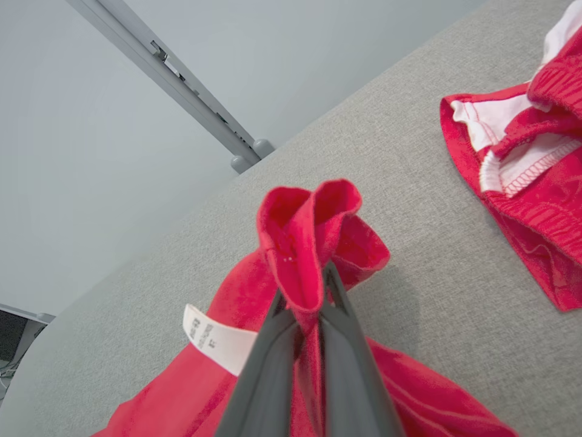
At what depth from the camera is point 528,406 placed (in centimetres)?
11.2

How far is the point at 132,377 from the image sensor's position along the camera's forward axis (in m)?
0.284

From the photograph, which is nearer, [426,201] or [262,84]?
[426,201]

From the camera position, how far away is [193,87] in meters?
0.616

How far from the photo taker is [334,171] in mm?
273

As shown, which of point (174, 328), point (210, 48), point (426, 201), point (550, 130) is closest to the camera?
point (550, 130)

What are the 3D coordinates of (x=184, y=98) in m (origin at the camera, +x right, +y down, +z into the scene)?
(-0.214, -0.241, 0.633)

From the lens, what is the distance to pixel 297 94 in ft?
2.127

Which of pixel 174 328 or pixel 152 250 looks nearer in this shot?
pixel 174 328

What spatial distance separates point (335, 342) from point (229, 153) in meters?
0.702

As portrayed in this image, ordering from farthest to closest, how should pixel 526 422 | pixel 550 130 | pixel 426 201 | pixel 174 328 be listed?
pixel 174 328 > pixel 426 201 > pixel 550 130 > pixel 526 422

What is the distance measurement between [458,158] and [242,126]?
1.845ft

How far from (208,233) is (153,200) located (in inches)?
20.24

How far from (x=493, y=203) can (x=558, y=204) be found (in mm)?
26

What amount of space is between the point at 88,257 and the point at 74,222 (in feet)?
0.464

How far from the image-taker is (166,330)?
290mm

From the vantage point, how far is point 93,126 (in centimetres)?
64.3

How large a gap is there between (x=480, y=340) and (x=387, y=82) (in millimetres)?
267

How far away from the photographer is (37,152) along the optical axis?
663 mm

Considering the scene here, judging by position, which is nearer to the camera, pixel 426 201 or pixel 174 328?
pixel 426 201

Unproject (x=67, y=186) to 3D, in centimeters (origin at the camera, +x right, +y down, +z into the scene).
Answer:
(-52.6, -7.5, 72.9)

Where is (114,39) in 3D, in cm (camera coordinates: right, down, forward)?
(-30.6, -30.9, 54.8)

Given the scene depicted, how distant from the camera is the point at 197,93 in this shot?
2.067ft
